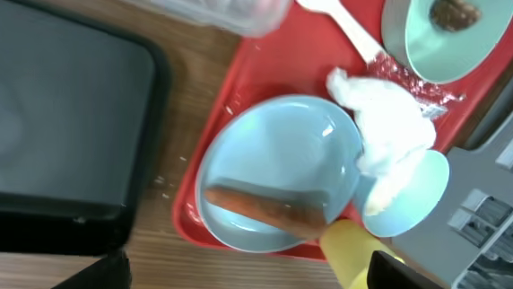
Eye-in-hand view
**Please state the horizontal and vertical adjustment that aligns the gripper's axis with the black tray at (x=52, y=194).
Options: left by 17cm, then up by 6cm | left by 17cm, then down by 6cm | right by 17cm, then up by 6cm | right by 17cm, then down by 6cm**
left by 17cm, then down by 6cm

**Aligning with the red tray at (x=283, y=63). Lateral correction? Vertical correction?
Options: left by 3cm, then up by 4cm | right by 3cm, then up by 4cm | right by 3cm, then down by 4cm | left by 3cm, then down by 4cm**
right by 3cm, then up by 4cm

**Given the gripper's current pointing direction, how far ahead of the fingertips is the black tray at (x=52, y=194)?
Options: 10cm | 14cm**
14cm

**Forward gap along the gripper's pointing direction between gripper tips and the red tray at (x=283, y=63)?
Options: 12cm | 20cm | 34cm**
20cm

